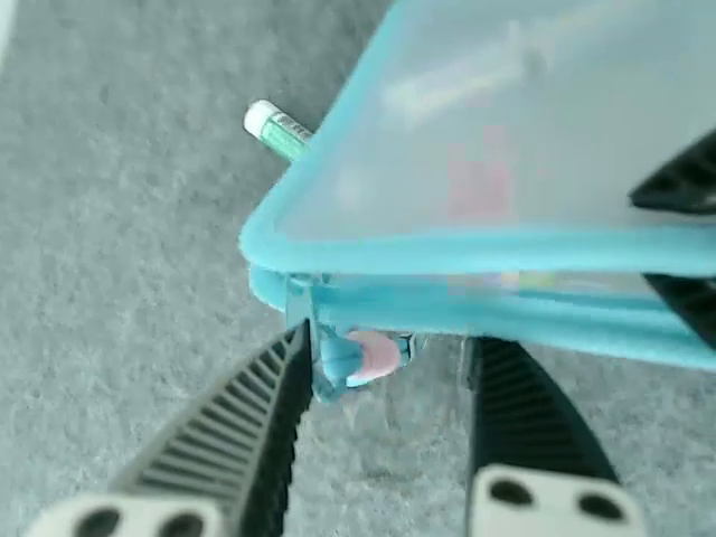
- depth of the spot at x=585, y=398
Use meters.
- Approximately 0.233 meters
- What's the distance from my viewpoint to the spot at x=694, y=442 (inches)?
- Approximately 8.7 inches
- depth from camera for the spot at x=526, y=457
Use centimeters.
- Approximately 8.1 centimeters
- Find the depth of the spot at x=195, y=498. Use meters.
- Approximately 0.077 meters
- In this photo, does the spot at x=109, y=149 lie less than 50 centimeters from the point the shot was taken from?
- Yes
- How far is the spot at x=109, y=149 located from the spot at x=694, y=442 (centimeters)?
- Approximately 34.6 centimeters
